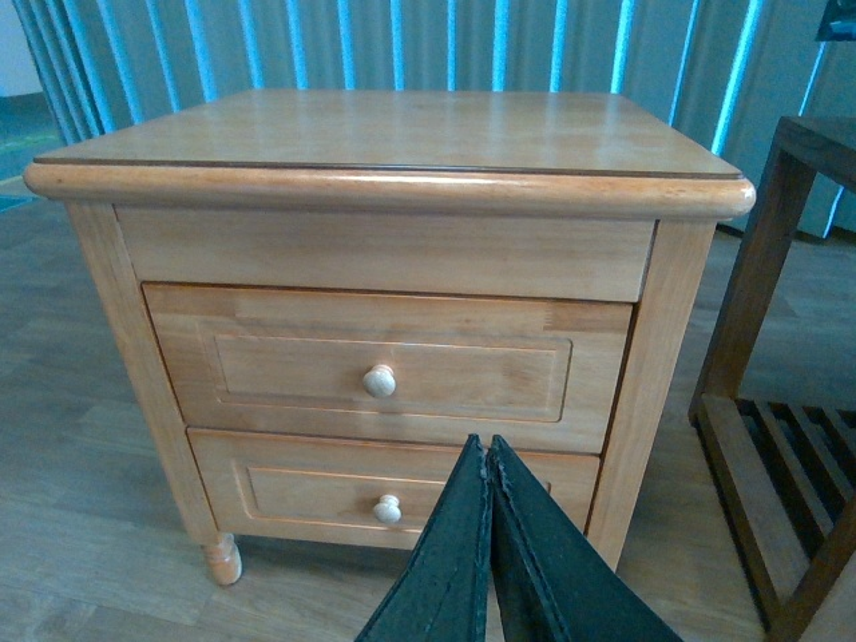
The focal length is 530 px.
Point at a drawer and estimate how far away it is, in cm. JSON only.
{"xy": [260, 360], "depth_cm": 43.3}
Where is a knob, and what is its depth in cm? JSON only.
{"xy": [379, 381], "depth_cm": 40.9}
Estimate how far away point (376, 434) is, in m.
0.46
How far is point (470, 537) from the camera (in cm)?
7.1
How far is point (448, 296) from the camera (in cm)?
38.6
